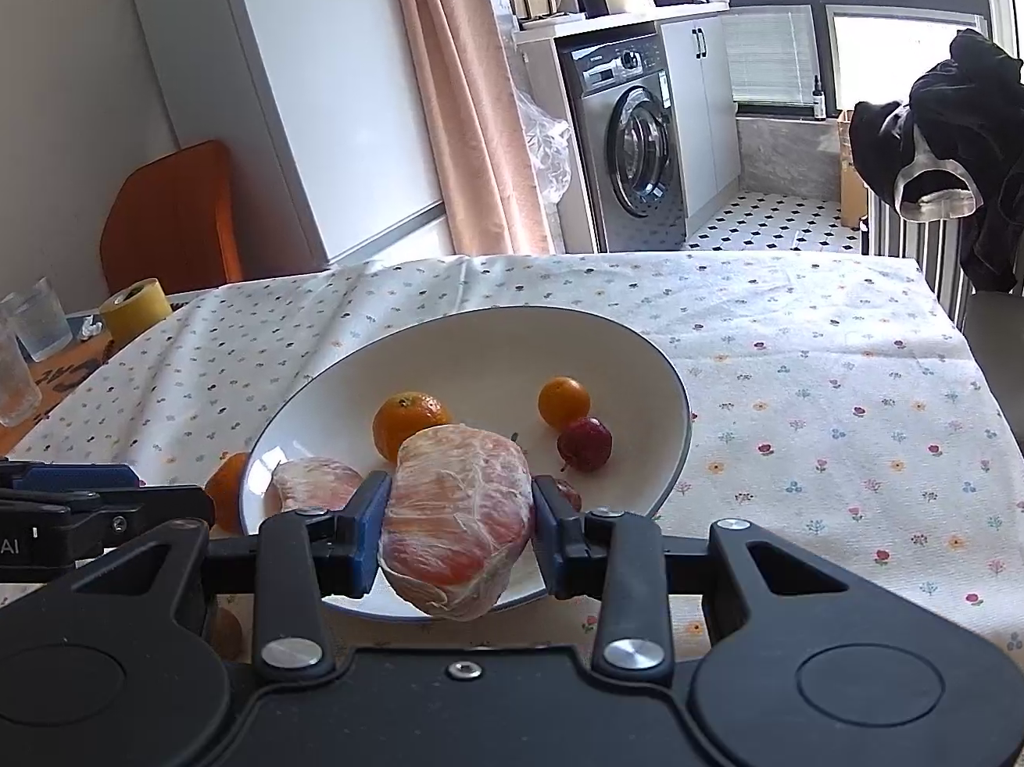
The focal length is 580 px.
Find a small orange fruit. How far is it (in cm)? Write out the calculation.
Position in the image: (406, 413)
Endpoints: (374, 442), (436, 398)
Size in the image = sqrt((436 - 374)^2 + (442 - 398)^2) = 76 px
True size ≈ 3.8 cm
Depth = focal length * true size / size in the image = 580 * 3.8 / 76 = 29.0 cm
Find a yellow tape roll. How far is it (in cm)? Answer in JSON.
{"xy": [141, 307], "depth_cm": 56.6}
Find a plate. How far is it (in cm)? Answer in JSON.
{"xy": [488, 363], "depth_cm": 32.8}
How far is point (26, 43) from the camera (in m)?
0.944
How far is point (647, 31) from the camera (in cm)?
171.6
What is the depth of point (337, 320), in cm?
45.0
